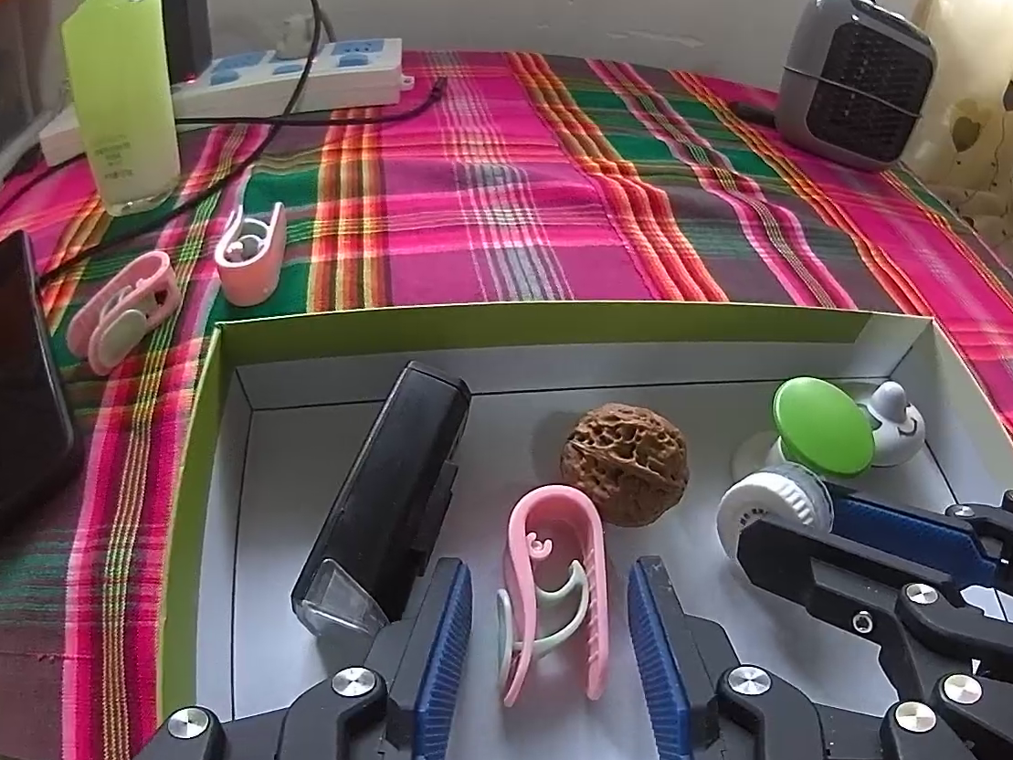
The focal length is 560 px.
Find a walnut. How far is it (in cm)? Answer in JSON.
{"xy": [627, 459], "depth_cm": 13.3}
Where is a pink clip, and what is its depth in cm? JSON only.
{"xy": [139, 298], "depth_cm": 15.2}
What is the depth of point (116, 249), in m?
0.19
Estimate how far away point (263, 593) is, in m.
0.12
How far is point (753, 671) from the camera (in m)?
0.08
